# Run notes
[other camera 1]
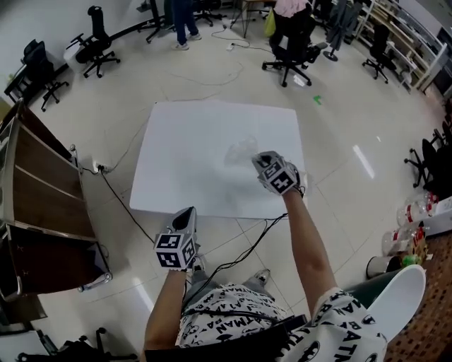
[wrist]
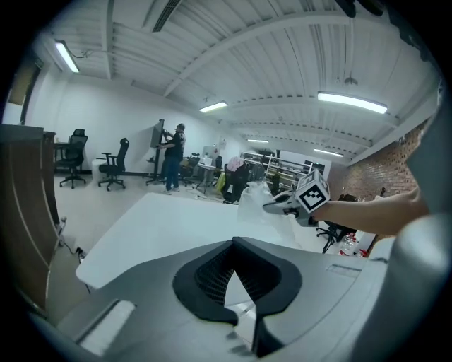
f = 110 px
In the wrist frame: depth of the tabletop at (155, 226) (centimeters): 35
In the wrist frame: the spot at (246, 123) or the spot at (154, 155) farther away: spot at (246, 123)
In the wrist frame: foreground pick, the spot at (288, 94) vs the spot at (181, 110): spot at (288, 94)
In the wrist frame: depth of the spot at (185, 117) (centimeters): 329
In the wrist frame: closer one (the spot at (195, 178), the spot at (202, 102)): spot at (202, 102)
